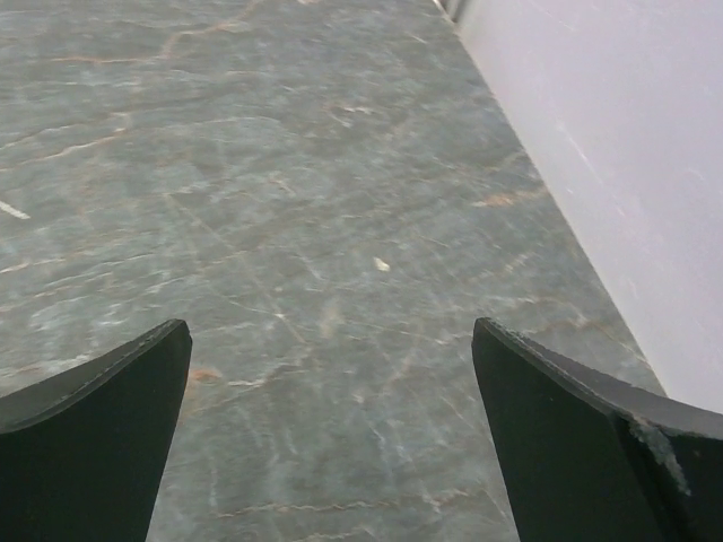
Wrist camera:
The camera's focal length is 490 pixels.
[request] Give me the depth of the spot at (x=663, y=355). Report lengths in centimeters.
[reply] 32.5 cm
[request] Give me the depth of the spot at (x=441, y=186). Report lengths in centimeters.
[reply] 34.8 cm
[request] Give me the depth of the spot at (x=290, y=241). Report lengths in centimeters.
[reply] 28.8 cm
